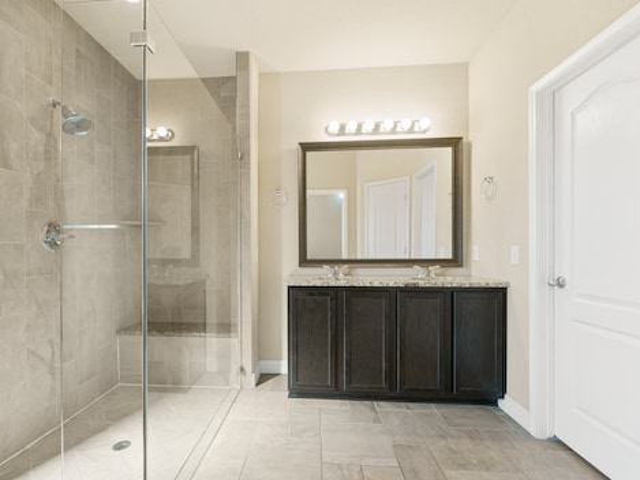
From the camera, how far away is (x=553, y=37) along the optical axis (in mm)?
2119

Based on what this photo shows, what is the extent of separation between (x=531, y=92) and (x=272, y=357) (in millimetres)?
2678

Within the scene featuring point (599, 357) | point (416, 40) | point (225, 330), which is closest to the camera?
point (599, 357)

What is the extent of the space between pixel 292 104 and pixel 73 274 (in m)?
2.47

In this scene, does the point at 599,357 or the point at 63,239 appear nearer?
the point at 63,239

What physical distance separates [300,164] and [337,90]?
2.43 feet

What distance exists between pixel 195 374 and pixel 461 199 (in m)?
2.51

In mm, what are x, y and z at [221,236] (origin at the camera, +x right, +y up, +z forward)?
(-668, 21, 2338)

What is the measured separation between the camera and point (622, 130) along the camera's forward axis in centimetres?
173

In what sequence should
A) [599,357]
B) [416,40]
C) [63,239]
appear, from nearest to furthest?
[63,239] < [599,357] < [416,40]

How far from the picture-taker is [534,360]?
2235 mm

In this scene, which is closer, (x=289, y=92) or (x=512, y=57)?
(x=512, y=57)

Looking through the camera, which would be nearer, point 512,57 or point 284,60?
point 512,57

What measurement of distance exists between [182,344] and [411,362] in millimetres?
1644

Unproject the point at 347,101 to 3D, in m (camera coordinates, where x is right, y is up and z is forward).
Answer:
(0.22, 1.22, 3.26)

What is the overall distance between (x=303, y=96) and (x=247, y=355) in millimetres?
2280

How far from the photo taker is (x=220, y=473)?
1.68m

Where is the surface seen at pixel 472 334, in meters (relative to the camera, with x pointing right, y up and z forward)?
(1.05, -0.67, 2.63)

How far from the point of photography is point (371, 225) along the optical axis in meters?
3.20

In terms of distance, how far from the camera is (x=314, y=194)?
3.20m

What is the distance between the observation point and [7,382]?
1682 mm

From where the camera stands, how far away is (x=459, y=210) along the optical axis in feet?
10.5

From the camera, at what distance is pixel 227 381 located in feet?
8.20
